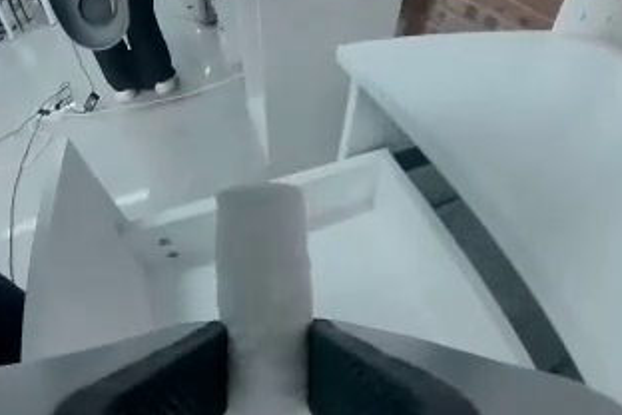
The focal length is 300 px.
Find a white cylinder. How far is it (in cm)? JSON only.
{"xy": [262, 228], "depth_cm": 10.5}
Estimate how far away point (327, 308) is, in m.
0.291
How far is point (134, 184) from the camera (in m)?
1.140
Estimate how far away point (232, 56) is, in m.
1.620
